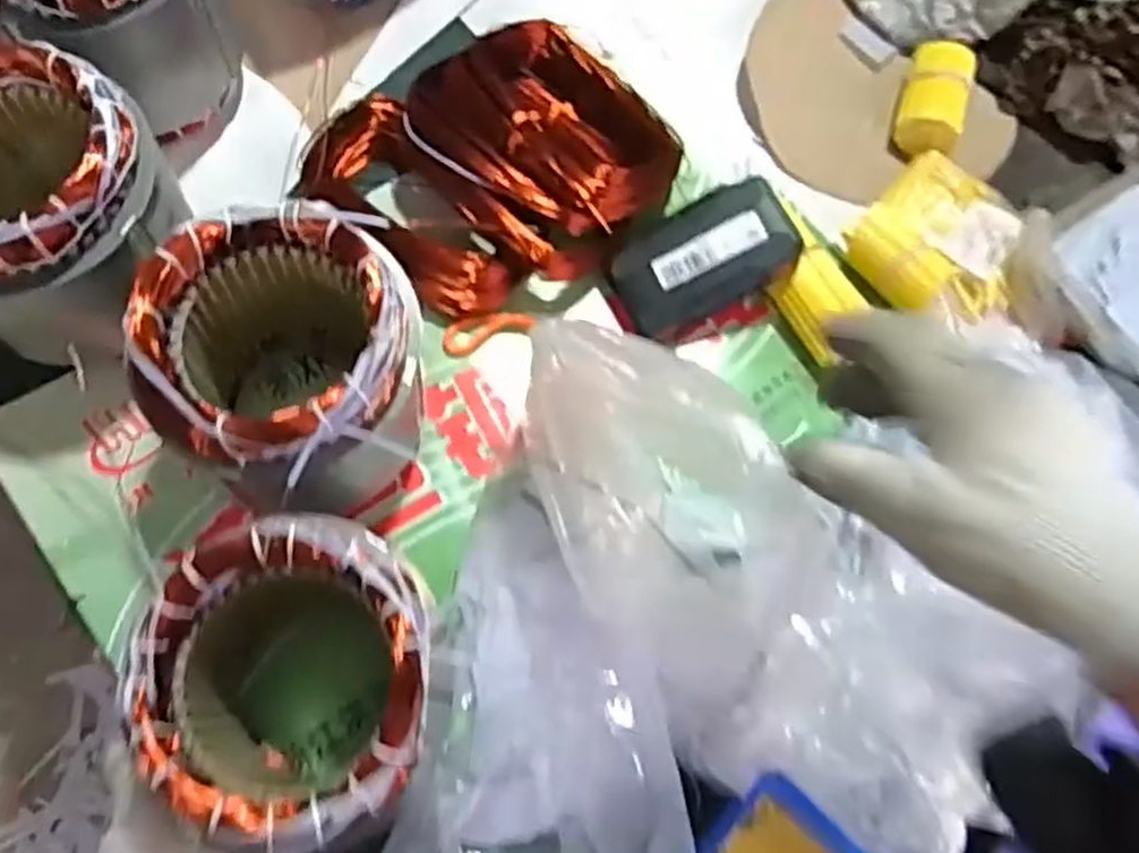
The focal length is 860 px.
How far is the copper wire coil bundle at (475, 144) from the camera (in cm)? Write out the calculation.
Opposite edges: (630, 84), (418, 296)
Actual size ~ 21.7 cm
Size in the image = sqrt((630 - 418)**2 + (296 - 84)**2) = 300 px
Distance = focal length * actual size / size in the image = 860 * 21.7 / 300 = 62.2 cm
